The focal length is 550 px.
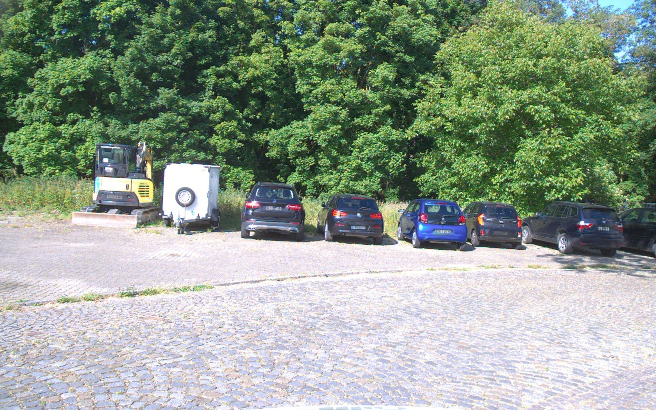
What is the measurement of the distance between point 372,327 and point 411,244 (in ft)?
36.0

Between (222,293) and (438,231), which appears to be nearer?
(222,293)

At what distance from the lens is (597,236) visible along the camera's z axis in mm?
17675

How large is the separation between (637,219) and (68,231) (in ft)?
60.8

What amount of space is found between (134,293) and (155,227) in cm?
1045

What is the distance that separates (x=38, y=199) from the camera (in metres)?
20.4

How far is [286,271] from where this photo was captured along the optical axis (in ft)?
34.0

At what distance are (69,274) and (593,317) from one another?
8.13m

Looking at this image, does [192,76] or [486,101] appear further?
[192,76]

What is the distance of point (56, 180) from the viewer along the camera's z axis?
71.5ft

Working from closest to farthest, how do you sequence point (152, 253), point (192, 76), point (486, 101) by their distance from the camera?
point (152, 253)
point (486, 101)
point (192, 76)

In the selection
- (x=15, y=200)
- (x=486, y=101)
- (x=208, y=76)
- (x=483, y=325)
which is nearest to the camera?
(x=483, y=325)

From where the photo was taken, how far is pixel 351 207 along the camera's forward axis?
16374 mm

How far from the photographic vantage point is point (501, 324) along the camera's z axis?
6.91 metres

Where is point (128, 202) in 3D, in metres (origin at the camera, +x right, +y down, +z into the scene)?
(-6.75, 0.03, 18.13)

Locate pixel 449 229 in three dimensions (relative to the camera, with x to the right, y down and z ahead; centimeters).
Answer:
(350, 79, 1660)

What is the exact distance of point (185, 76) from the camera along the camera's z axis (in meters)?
32.2

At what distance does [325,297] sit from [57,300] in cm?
360

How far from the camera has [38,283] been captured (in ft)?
27.4

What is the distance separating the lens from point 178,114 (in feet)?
93.1

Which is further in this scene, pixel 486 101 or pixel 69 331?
pixel 486 101

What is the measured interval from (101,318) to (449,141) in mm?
23849

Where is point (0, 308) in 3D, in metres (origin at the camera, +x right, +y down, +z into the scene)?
(-3.95, 1.20, 6.54)
